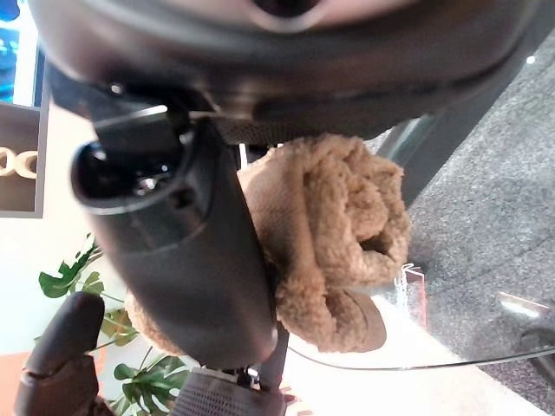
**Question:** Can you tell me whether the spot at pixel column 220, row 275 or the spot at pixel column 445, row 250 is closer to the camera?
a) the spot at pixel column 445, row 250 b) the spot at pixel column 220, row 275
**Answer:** b

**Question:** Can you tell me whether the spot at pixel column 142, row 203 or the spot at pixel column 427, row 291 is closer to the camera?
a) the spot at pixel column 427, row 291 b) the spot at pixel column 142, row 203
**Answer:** b

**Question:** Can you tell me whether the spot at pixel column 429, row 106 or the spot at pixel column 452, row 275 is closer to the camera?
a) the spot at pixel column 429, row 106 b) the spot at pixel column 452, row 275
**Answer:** a

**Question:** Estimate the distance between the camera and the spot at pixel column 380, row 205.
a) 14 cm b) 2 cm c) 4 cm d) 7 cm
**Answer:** d

